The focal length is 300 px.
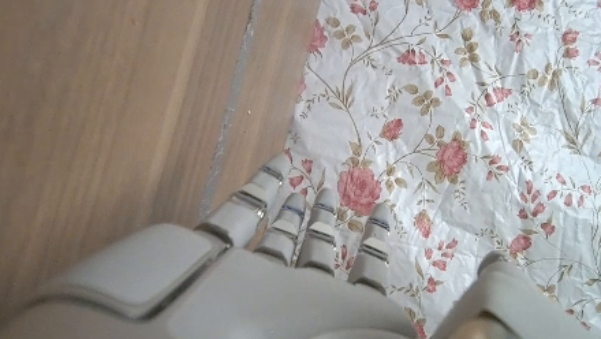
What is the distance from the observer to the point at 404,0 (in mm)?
563

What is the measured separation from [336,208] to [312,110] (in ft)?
0.541

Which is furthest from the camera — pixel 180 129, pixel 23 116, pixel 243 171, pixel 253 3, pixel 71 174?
pixel 243 171

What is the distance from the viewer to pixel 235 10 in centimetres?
25.2

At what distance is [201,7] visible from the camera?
0.206 metres

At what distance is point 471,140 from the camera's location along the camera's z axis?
1.688ft

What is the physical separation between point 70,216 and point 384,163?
45.7 centimetres

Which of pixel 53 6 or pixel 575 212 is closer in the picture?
pixel 53 6

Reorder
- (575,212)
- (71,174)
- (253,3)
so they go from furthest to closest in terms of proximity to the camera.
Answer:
(575,212) → (253,3) → (71,174)

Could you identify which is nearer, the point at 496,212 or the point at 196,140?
the point at 196,140

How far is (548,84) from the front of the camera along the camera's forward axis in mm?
520

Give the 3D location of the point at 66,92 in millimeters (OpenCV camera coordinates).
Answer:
(-86, -26, 131)

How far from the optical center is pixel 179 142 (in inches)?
8.37

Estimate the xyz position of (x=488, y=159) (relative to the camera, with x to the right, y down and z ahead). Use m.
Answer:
(0.339, -0.018, 0.507)

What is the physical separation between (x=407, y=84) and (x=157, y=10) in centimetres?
46.2

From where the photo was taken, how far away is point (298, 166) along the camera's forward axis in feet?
1.748

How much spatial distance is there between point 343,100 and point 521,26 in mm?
360

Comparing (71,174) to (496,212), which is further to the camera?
(496,212)

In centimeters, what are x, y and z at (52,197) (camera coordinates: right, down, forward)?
(-9.4, 1.1, 13.3)

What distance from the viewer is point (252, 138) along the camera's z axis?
35.2 centimetres

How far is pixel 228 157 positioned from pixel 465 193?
419mm

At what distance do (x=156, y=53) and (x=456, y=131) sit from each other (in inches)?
19.50

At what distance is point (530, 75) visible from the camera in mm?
525
